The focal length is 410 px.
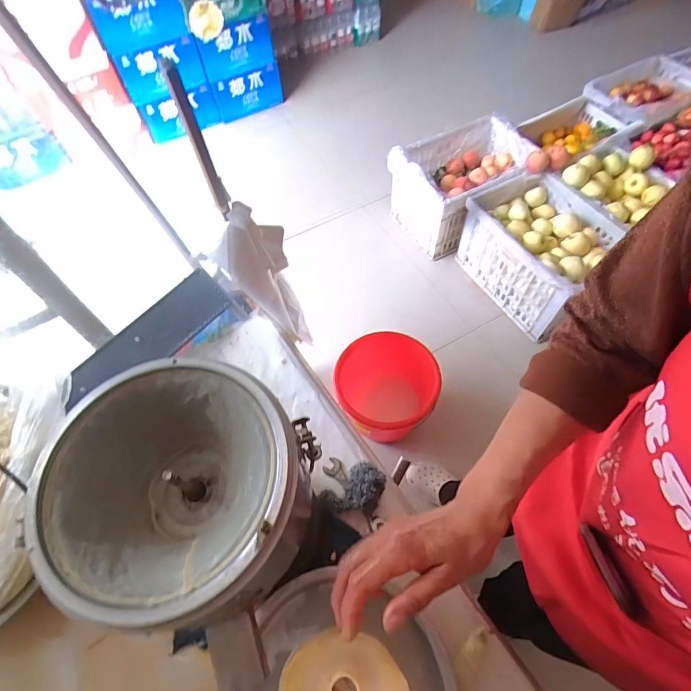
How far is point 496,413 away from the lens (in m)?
1.36

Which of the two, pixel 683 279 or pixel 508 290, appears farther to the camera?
pixel 508 290

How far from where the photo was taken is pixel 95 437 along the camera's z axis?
415 mm

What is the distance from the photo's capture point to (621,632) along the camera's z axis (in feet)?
1.54

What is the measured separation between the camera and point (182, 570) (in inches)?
13.86

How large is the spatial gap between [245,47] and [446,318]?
1489 millimetres

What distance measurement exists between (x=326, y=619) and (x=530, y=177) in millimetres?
1586

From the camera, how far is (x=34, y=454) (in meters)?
0.64

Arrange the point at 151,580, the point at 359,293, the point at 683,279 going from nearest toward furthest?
the point at 683,279 → the point at 151,580 → the point at 359,293

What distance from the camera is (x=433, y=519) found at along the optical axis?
34.3 centimetres

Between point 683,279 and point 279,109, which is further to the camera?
point 279,109

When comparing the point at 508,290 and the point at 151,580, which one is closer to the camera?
the point at 151,580

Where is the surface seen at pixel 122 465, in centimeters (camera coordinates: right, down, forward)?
(-23.3, 12.5, 43.1)

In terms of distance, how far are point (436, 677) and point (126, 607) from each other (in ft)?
1.52

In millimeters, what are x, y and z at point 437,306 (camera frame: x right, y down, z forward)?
(359, -151, 1611)

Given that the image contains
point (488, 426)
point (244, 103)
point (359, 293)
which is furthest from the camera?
point (244, 103)

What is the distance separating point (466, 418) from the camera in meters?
1.36

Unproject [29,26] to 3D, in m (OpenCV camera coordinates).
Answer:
(-1.266, -1.277, 1.652)

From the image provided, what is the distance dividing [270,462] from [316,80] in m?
2.59

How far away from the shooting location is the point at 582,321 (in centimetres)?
36.9

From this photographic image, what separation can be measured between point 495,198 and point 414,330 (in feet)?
1.88

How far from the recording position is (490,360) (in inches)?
58.36

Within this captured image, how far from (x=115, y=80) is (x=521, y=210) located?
5.738ft
